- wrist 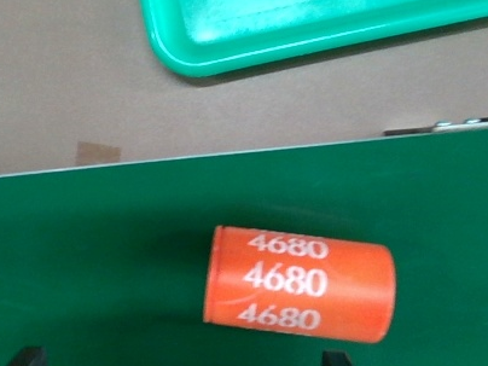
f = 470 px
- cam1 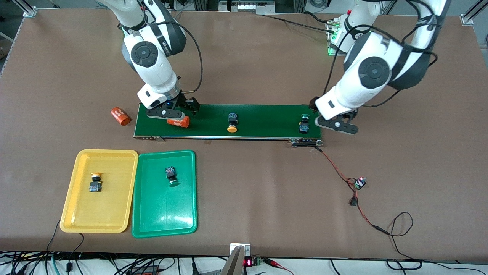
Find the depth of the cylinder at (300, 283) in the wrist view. 17.0 cm.
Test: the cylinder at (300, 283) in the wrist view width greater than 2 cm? Yes.
